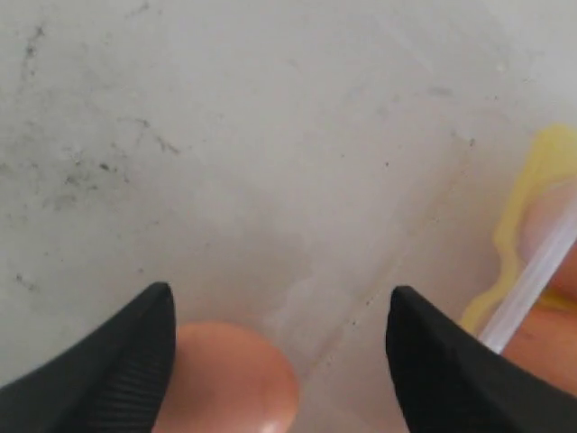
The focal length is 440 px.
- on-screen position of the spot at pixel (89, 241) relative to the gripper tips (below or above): above
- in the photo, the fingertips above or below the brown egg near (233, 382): above
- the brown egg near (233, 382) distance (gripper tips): 22 millimeters
